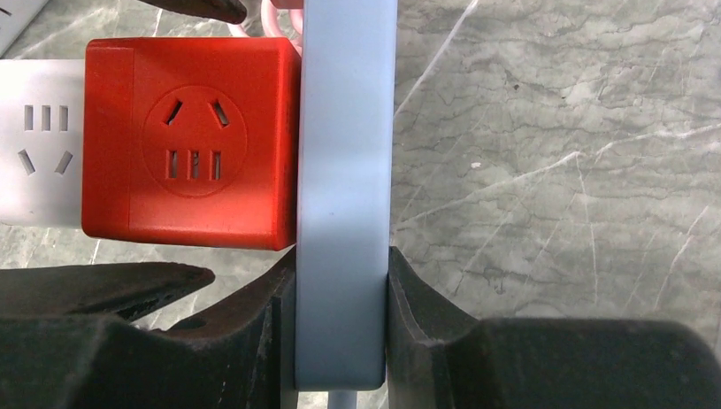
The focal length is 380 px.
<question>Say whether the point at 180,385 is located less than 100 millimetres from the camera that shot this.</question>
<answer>yes</answer>
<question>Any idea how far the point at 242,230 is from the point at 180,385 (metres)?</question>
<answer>About 0.056 metres.</answer>
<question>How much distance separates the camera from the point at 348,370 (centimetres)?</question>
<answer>Looks like 11.2 centimetres.</answer>
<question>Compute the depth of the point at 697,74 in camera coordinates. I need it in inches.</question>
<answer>That's 6.7 inches.</answer>
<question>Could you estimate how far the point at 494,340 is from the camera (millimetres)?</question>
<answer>The camera is 38 millimetres from the point at 494,340.</answer>
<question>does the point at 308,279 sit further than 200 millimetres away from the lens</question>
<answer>no</answer>
